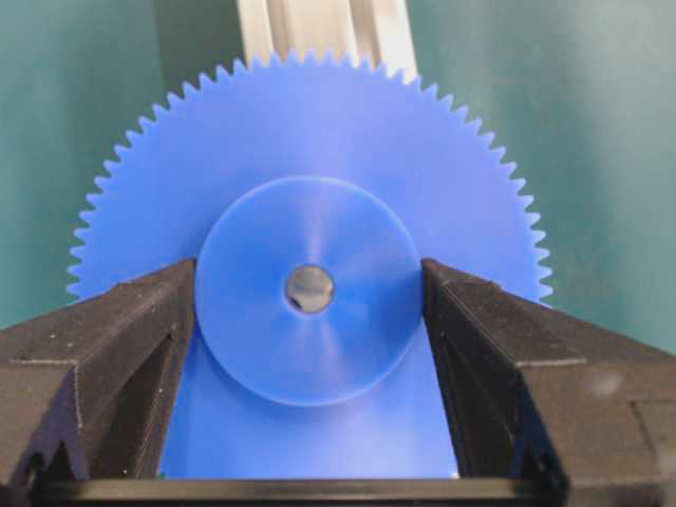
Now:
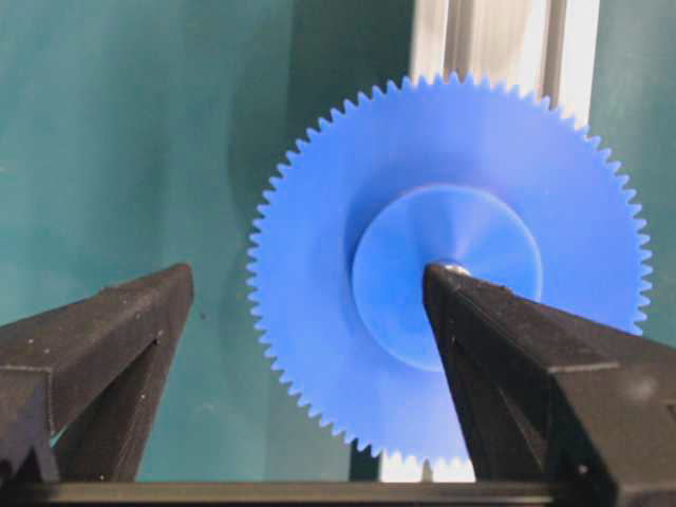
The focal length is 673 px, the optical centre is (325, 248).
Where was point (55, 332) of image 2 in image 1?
on the gripper
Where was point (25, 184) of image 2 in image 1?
out of view
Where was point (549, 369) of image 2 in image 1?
on the gripper
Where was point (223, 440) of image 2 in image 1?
out of view
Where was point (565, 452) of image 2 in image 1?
on the gripper
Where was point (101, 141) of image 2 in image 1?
[31, 256]
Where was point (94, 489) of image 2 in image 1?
on the gripper
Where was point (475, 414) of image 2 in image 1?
on the gripper
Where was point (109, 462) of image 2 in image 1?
on the gripper
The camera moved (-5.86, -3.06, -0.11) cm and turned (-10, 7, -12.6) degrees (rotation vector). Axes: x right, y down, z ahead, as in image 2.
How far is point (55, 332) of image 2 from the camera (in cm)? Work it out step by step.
In image 1: it moves with the camera, so can't triangulate
Depth by eye ≈ 10.9 cm
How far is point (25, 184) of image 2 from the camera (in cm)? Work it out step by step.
In image 1: out of view, so can't triangulate
Depth by eye ≈ 24.3 cm
